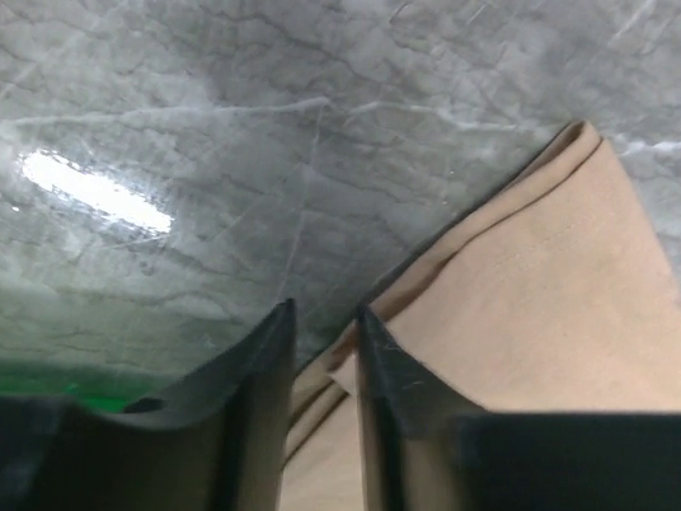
Quick one: depth of point column 675, row 244? Answer in a sentence.
I'd estimate 0.188 meters.
What distance separates point column 573, row 198 from the camera? Tell me briefly.
Close to 0.168 meters.
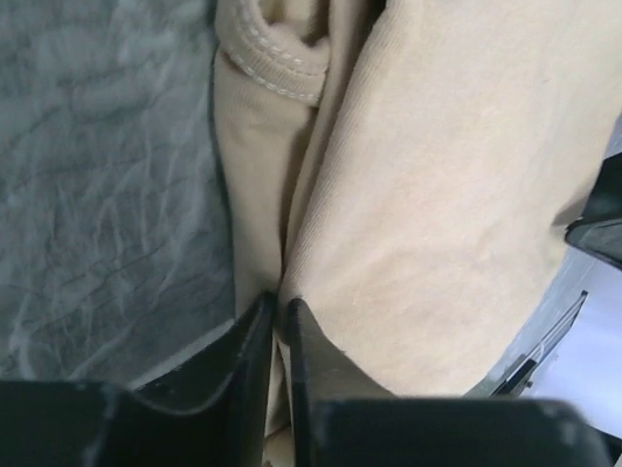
Quick one: depth of point column 1, row 167? Answer in a sentence.
I'd estimate 0.084 meters.
What distance separates point column 208, row 359 from the camera? Tell me briefly.
Close to 0.091 meters.
